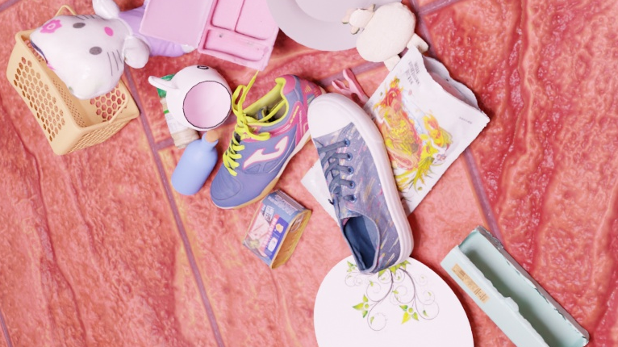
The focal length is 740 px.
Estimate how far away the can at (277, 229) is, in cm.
104.0
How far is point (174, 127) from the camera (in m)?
1.080
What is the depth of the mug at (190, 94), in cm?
104.0
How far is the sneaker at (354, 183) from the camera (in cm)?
91.5
